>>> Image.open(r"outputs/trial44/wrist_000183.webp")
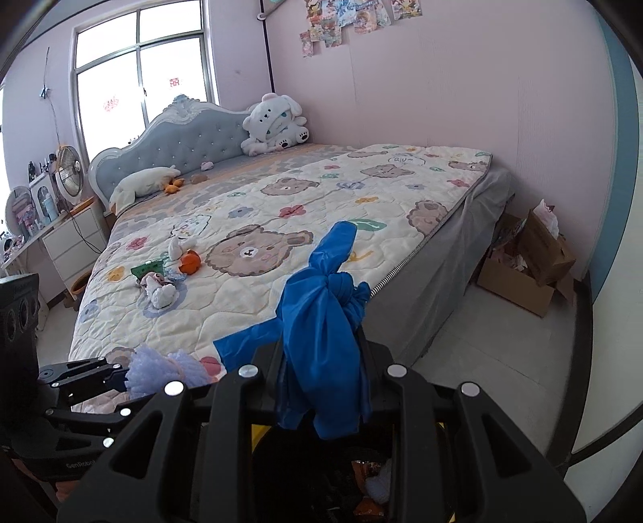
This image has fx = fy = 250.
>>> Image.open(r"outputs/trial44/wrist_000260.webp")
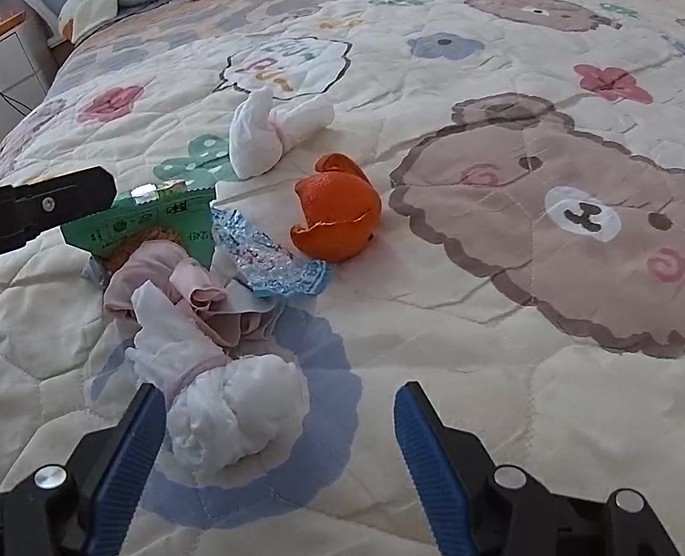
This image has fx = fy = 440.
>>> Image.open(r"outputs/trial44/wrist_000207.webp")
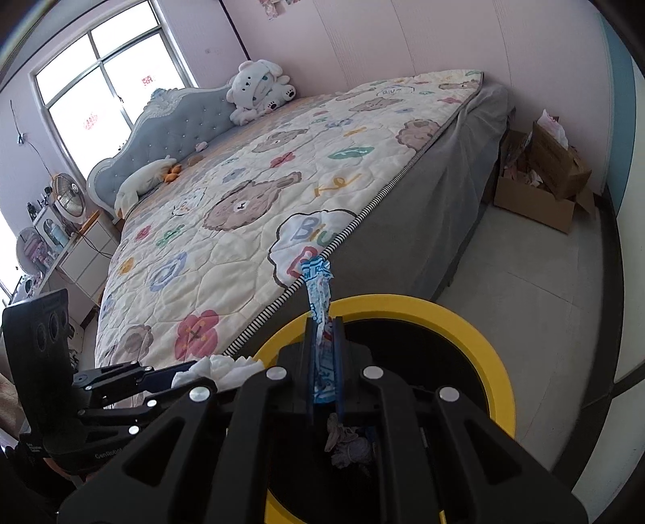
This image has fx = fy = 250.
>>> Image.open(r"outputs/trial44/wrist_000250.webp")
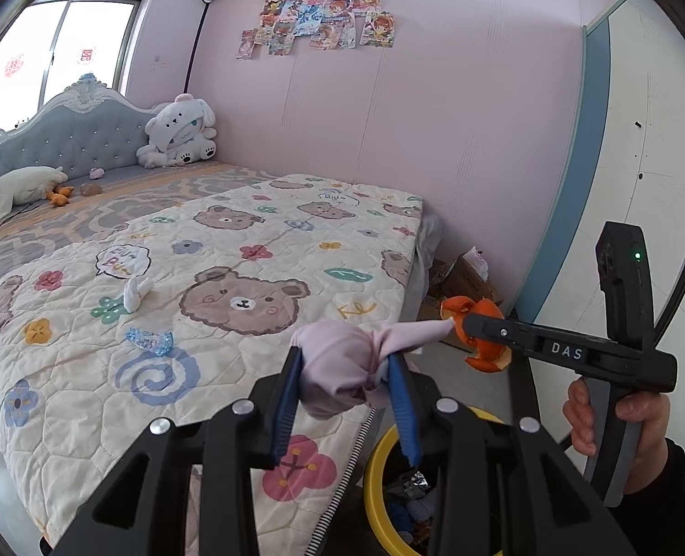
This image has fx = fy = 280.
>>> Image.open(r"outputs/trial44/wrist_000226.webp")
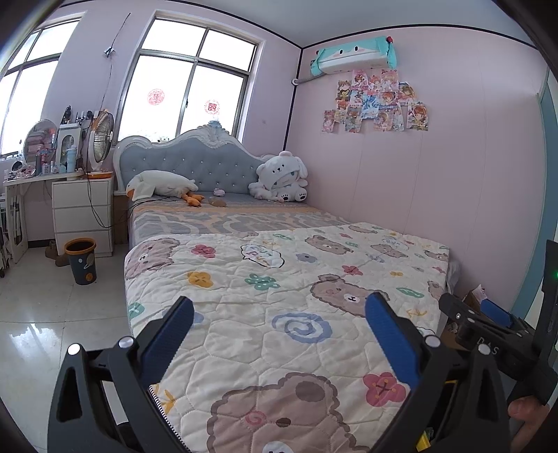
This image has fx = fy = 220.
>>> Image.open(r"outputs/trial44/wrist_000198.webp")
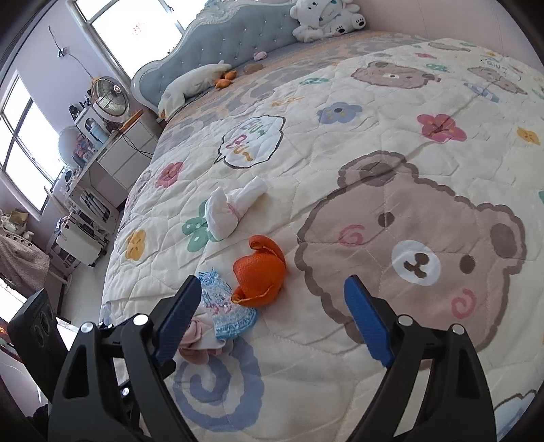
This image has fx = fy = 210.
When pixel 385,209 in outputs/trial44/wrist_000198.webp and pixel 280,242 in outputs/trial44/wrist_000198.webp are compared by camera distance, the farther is pixel 280,242 in outputs/trial44/wrist_000198.webp.
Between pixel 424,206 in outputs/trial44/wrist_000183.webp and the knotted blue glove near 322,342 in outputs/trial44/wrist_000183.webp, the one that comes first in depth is the knotted blue glove near 322,342 in outputs/trial44/wrist_000183.webp.
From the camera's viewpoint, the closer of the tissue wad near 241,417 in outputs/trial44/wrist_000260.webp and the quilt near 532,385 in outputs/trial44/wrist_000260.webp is the tissue wad.
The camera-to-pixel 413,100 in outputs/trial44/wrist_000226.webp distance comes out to 137.5 centimeters.
